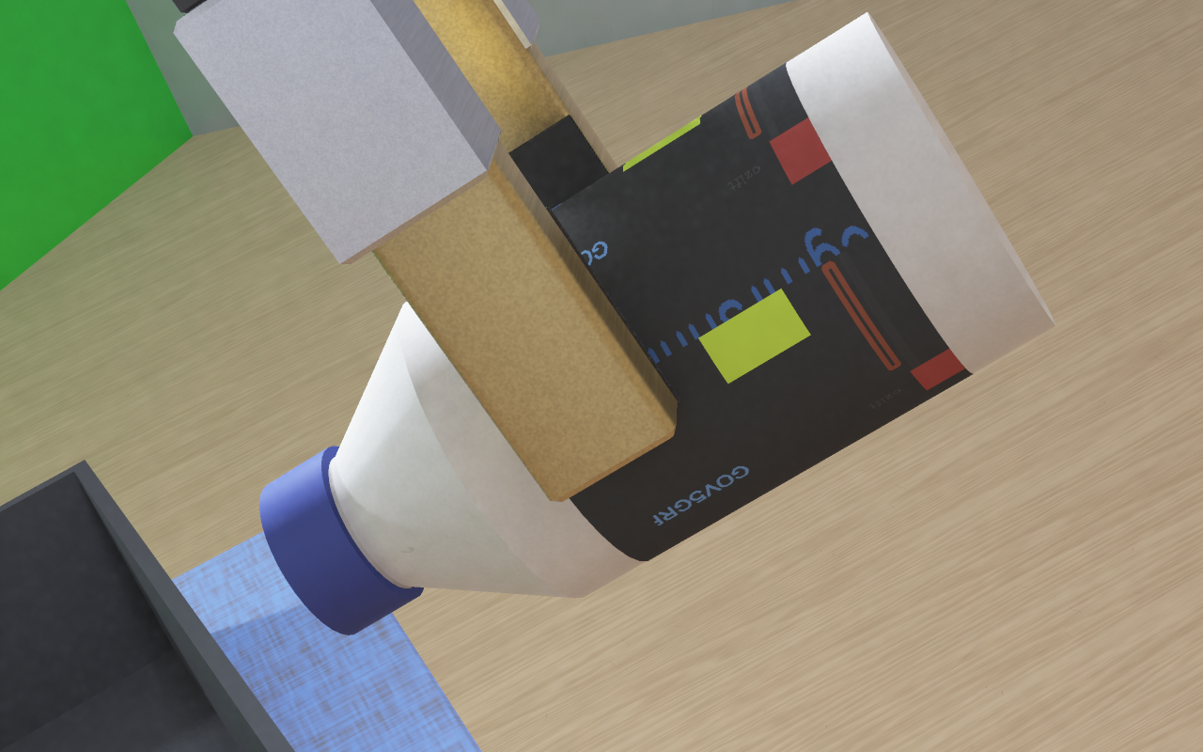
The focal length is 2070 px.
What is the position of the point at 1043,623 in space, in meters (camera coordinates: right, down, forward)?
(0.442, 0.248, 2.071)

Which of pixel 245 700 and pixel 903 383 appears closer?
pixel 903 383

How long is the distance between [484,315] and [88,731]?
2.759ft

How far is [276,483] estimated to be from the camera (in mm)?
353

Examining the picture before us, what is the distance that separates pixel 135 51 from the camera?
16.391 ft

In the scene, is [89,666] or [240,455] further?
[240,455]

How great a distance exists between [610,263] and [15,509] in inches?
31.97

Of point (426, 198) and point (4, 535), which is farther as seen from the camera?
point (4, 535)

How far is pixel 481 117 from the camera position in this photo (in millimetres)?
291

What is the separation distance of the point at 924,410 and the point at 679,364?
2262mm

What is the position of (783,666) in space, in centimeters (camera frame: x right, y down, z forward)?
(19.1, 30.6, 217.5)

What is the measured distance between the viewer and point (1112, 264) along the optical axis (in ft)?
8.833

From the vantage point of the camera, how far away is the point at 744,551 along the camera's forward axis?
2.409m

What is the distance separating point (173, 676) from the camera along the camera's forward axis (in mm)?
1094

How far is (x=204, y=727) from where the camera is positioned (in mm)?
1034

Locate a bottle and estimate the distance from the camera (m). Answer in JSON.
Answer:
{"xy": [746, 304], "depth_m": 0.310}

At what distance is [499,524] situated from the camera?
323 mm

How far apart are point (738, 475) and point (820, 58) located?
6.6cm
